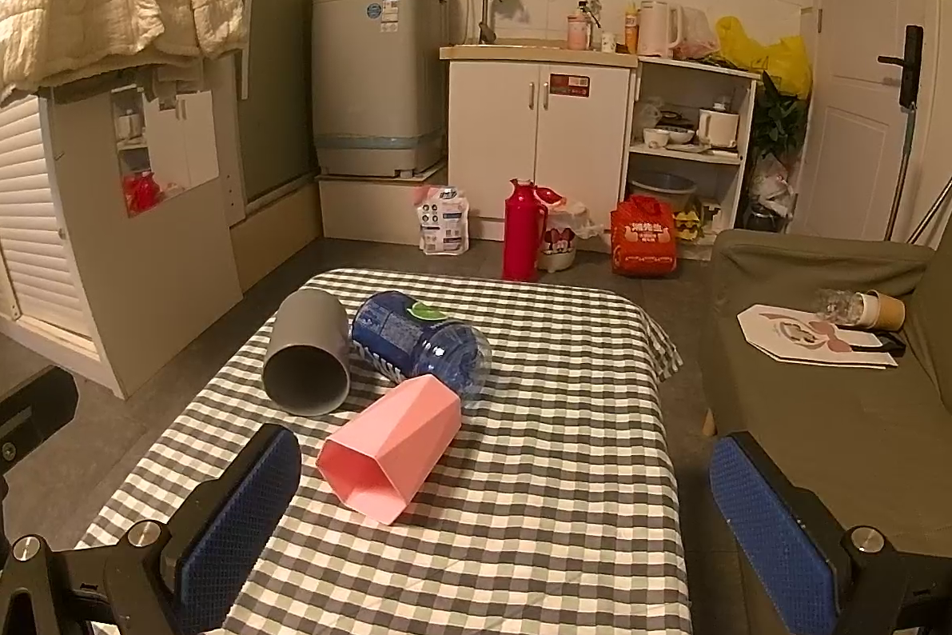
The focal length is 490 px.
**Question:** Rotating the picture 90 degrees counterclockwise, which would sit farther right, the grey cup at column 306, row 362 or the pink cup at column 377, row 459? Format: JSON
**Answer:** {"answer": "the pink cup"}

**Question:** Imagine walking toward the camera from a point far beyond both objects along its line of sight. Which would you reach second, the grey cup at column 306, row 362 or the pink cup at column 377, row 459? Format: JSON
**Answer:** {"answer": "the pink cup"}

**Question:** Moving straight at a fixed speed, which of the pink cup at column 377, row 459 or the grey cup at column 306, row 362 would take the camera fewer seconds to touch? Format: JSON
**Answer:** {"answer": "the pink cup"}

